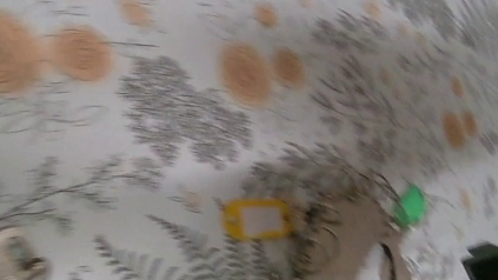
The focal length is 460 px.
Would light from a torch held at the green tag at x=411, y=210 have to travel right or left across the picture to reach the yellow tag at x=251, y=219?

left

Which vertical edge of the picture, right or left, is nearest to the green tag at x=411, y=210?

right

